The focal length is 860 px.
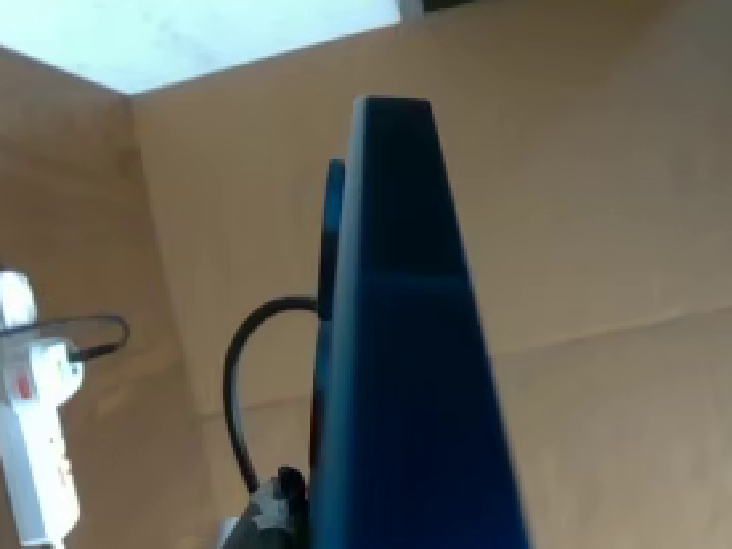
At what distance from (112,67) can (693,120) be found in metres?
0.651

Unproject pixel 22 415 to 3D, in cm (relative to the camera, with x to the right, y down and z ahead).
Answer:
(-25.7, 10.5, 64.6)

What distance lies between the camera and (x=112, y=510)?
81.1cm

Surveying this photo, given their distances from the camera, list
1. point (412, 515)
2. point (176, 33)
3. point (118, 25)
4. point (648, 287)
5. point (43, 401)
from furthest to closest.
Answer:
point (648, 287) → point (176, 33) → point (118, 25) → point (43, 401) → point (412, 515)

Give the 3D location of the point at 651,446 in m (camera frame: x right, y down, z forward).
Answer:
(0.326, 0.197, 1.000)

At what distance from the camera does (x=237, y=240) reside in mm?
1054

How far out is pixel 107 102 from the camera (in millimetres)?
1002

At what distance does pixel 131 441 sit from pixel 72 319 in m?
0.153

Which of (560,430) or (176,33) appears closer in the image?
(176,33)

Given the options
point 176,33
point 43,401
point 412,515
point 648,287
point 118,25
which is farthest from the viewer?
point 648,287

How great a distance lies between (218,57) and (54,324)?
38.6cm

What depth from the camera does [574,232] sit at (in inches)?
39.07

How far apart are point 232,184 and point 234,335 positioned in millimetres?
186

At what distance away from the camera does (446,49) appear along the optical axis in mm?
999

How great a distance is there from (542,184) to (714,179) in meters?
0.191

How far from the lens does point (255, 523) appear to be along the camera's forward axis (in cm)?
8.5

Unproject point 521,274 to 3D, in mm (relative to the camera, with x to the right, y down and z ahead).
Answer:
(179, -1, 1004)

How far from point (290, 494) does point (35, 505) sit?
62.1cm

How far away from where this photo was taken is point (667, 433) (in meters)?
0.996

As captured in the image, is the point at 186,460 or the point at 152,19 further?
the point at 186,460

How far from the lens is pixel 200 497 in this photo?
104.3 cm

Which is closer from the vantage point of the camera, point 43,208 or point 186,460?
point 43,208

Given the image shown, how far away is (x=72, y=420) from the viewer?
30.33 inches
